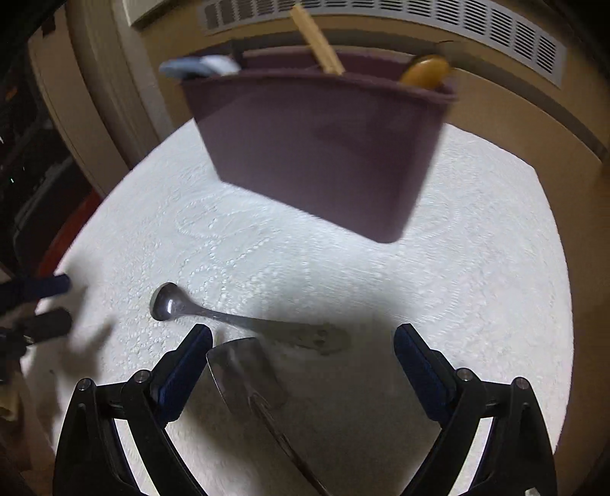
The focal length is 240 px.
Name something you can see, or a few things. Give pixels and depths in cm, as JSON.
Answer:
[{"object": "flat steel spatula", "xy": [248, 374], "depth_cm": 11.0}]

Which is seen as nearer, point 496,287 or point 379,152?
point 379,152

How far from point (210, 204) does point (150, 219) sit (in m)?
0.07

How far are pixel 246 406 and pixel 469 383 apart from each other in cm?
10.5

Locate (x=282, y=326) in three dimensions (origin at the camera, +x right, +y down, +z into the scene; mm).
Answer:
(-12, 38, 127)

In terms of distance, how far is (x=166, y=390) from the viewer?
6.2cm

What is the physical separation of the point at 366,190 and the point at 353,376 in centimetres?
9.9

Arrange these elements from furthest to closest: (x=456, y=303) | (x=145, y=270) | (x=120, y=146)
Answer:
1. (x=120, y=146)
2. (x=145, y=270)
3. (x=456, y=303)

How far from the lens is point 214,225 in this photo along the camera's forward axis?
0.17m

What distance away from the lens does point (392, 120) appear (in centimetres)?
8.0

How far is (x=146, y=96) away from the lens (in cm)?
36.7

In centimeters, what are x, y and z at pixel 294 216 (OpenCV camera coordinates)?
(-0.7, -3.1, 17.0)

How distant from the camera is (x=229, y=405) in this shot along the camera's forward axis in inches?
4.10

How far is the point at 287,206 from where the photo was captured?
175mm

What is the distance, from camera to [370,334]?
12.0 centimetres

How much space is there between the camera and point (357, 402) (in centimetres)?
10.1

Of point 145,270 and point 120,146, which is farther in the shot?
point 120,146

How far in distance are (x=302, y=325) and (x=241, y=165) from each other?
0.12 meters
